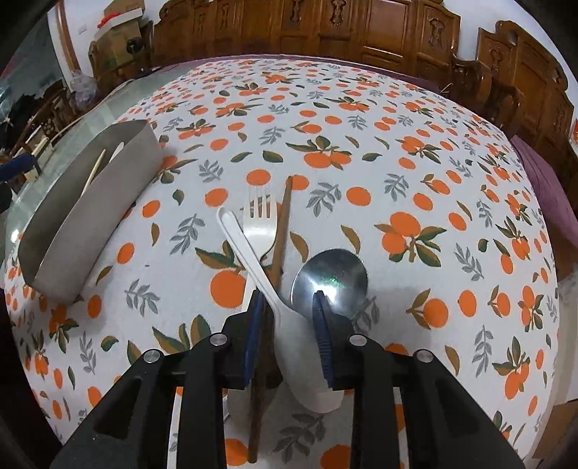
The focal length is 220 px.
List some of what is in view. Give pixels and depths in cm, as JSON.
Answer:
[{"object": "white spoon", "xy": [252, 260], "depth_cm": 14.2}, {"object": "white fork", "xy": [259, 224], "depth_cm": 16.3}, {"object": "steel spoon", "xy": [331, 276], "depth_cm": 12.1}, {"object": "brown chopstick", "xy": [282, 231], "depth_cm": 16.0}]

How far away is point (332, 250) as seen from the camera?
133 mm

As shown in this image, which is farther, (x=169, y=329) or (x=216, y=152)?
(x=216, y=152)

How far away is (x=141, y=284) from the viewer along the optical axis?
14.2cm

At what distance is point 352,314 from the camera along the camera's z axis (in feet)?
0.398

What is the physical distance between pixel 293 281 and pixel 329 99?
0.279 meters

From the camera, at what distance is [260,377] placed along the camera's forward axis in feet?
0.362

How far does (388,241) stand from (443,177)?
0.119 metres

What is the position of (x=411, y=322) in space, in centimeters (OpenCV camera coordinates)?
(8.0, 5.1, 12.1)

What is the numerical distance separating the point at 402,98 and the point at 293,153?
0.905ft

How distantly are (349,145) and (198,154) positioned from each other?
16.2 centimetres

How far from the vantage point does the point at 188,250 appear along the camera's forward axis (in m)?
0.155

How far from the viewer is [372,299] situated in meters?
0.131

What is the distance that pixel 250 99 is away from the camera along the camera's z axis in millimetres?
285

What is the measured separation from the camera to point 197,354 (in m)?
0.068

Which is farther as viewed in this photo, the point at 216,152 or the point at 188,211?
the point at 216,152

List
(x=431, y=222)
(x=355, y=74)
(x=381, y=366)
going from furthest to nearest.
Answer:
1. (x=355, y=74)
2. (x=431, y=222)
3. (x=381, y=366)

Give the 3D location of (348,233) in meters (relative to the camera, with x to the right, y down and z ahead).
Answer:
(0.044, -0.007, 0.157)
